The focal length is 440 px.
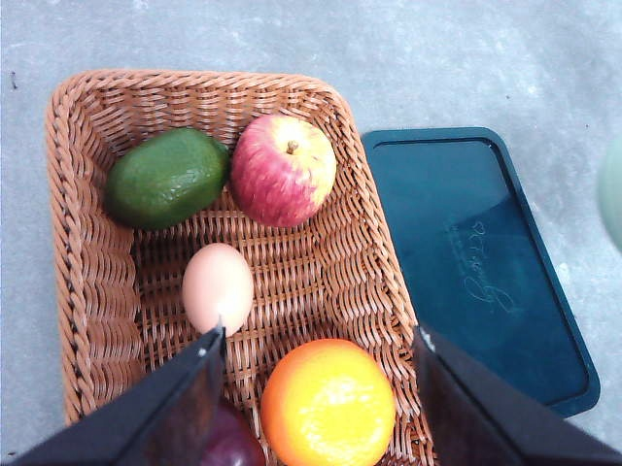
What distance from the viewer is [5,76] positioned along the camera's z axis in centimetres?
32.6

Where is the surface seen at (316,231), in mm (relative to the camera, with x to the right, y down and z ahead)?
(-6, -1, 341)

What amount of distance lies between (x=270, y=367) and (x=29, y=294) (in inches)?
6.26

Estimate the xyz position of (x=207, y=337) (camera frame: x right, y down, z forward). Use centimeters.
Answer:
(-3.1, 2.8, 11.7)

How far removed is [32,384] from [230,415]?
0.422ft

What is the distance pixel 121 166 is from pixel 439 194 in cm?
26.9

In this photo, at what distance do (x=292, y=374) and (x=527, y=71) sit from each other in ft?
1.521

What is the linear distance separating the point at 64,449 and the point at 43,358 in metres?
0.238

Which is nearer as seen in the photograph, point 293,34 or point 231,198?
point 231,198

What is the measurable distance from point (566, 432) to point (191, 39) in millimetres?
408

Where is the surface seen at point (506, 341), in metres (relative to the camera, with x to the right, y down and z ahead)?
(0.153, 0.091, 0.370)

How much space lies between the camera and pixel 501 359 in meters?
0.362

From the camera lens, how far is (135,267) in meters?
0.294

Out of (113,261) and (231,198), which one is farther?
(231,198)

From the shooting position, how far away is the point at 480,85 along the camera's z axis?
488 millimetres

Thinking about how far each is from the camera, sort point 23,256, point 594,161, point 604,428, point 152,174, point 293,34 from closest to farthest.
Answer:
point 152,174 < point 23,256 < point 604,428 < point 293,34 < point 594,161

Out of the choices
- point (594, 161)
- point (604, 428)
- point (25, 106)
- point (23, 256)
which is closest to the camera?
point (23, 256)

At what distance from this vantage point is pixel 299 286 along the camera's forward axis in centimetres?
32.4

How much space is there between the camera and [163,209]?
26.9 centimetres

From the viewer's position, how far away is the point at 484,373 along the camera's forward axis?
0.097 meters

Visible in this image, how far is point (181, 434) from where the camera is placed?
0.308ft

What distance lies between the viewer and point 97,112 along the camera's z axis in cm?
28.5

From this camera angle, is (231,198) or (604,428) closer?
(231,198)
